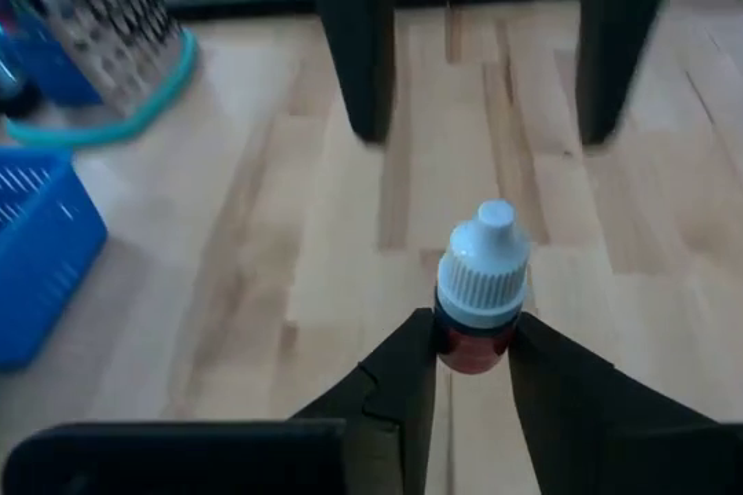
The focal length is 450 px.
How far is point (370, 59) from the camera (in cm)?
7.1
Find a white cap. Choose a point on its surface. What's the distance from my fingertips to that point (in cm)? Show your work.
Where the fingertips would meet: at (473, 329), depth ≈ 11.0 cm
White cap: at (480, 270), depth ≈ 7.7 cm
Forward = object depth - fingertip depth = 7.7 - 11.0 = -3.3 cm
Right of the fingertips ≈ -0.2 cm
Down from the fingertips ≈ -1.6 cm
Straight-line distance = sqrt(forward^2 + right^2 + down^2) = sqrt((-3.3)^2 + (-0.2)^2 + (-1.6)^2) = 3.7 cm
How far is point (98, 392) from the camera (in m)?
0.217
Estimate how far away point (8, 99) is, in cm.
32.9
